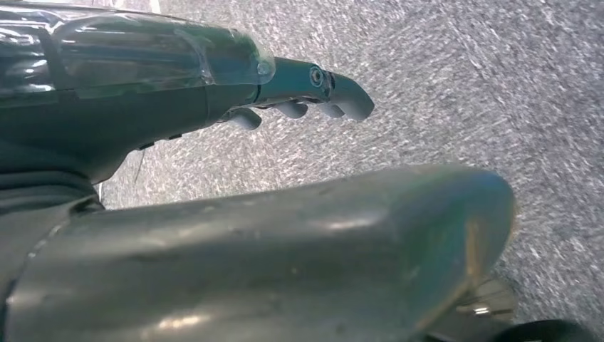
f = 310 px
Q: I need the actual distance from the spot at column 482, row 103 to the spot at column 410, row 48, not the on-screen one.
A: 7.1 centimetres
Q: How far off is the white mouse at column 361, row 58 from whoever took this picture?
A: I can't spot any white mouse.
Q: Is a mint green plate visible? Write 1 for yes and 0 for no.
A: 0
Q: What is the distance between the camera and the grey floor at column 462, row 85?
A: 22.4 centimetres
